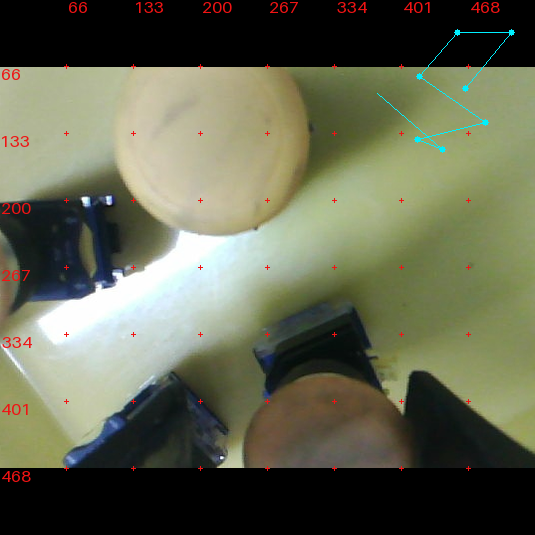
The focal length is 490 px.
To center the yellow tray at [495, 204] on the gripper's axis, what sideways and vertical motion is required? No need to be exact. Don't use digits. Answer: Right by sixty-six millimetres, then up by thirty-six millimetres
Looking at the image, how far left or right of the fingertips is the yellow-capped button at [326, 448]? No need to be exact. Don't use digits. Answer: Right by four millimetres
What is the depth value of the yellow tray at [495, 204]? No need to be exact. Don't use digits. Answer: One hundred sixty-nine millimetres
